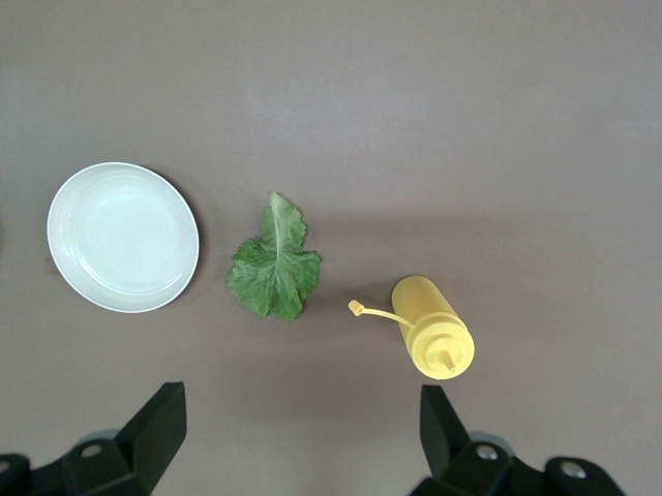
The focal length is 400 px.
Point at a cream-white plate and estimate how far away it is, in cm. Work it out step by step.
Position in the image: (122, 229)
Endpoints: (66, 181), (179, 293)
Span in pixels = sqrt((179 - 66)^2 + (293 - 181)^2) = 159 px
Physical span: about 20.0 cm
Distance from the camera = focal length * physical span / span in pixels = 400 * 20.0 / 159 = 50.3 cm
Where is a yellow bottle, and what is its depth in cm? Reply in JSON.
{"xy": [438, 338], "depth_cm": 38.1}
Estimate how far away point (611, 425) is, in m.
0.58
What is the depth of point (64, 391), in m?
0.59
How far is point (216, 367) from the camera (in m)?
0.58
